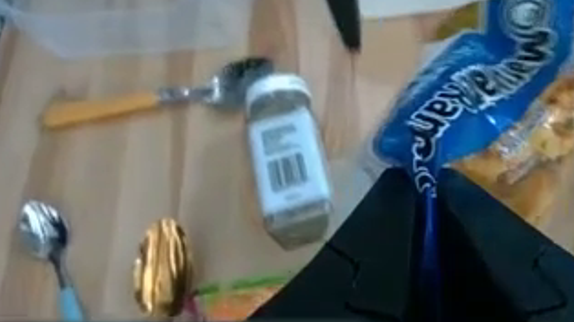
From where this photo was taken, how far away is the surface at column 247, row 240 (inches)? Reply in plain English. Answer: Maybe 16.0 inches.
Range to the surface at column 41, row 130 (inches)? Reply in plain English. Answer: It's 19.6 inches away.
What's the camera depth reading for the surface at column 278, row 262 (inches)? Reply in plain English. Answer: It's roughly 15.5 inches from the lens.
